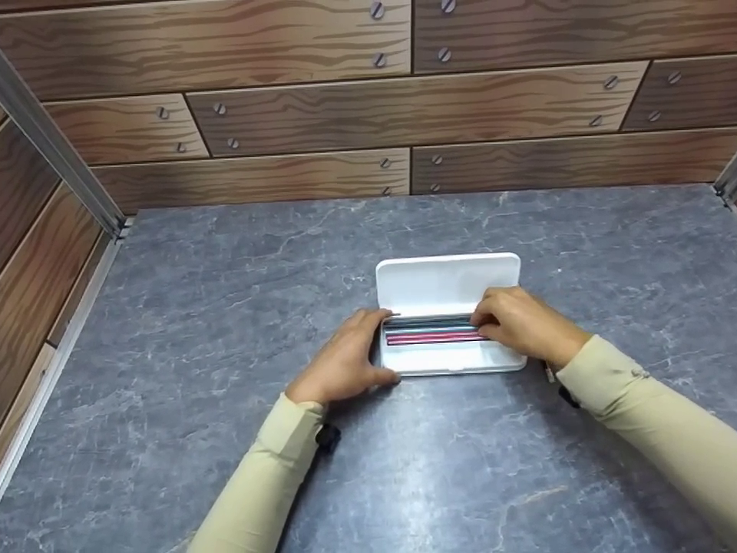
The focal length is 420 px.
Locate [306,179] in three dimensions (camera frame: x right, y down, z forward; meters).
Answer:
(-0.115, -0.181, 0.777)

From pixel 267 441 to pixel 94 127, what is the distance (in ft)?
1.973

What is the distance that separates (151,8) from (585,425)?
785 millimetres

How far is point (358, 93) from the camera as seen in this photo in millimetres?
642

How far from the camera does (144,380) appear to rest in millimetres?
615

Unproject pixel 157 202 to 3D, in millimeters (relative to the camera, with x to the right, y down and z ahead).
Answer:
(-416, -147, 824)

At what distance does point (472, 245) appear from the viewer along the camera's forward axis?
716 millimetres

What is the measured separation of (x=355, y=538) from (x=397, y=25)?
2.129 feet

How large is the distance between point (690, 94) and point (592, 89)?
158mm

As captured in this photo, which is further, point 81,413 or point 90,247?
point 90,247

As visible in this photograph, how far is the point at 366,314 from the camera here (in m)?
0.584

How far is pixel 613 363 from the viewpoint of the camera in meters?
0.432

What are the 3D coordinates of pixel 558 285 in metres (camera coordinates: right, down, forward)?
(0.301, 0.014, 0.660)

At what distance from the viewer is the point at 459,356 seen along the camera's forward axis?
584mm

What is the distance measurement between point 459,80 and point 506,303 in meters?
0.352

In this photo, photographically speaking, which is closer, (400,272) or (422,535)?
(422,535)

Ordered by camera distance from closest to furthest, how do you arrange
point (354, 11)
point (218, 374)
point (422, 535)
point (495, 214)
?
point (422, 535)
point (354, 11)
point (218, 374)
point (495, 214)

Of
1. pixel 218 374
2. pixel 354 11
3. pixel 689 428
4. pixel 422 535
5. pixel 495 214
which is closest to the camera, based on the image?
pixel 689 428

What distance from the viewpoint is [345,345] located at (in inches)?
20.47

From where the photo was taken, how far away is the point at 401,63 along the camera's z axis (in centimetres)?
60.7

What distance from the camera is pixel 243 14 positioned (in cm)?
55.3

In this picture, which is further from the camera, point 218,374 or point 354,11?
point 218,374

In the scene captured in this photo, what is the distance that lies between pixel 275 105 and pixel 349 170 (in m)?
0.170
